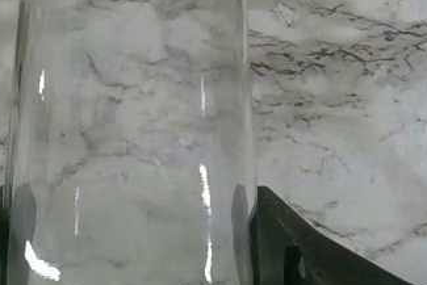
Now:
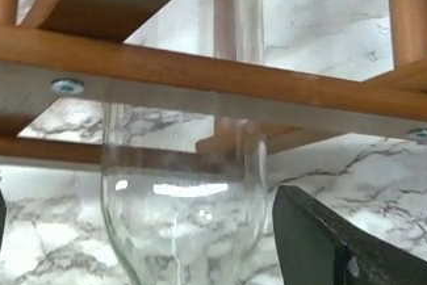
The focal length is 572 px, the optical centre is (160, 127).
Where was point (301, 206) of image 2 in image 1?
on the gripper
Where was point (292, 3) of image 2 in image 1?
out of view
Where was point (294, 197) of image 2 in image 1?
on the gripper
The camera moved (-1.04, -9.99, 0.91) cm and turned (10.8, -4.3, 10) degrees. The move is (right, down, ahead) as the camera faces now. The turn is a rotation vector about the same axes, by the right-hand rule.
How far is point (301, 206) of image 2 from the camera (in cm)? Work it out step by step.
Match in image 1: it moves with the camera, so can't triangulate
Depth ≈ 12.4 cm
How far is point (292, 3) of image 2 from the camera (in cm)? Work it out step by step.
Match in image 1: out of view, so can't triangulate
Depth ≈ 28.0 cm
